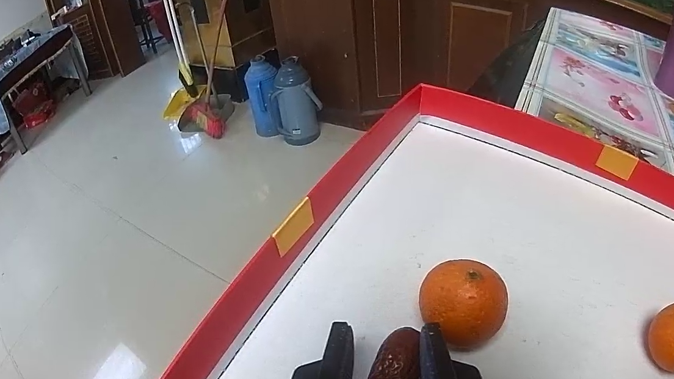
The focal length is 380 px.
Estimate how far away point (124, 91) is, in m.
2.282
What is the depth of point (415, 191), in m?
0.202
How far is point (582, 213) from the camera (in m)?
0.195
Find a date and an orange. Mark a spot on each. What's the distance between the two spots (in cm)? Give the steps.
Date: at (387, 370), depth ≈ 12.1 cm
Orange: at (464, 304), depth ≈ 12.4 cm
Offset across the image ≈ 3.4 cm
Depth offset = 12.4 - 12.1 = 0.3 cm
Total distance = sqrt(offset across the image^2 + depth offset^2) = sqrt(3.4^2 + 0.3^2) = 3.4 cm
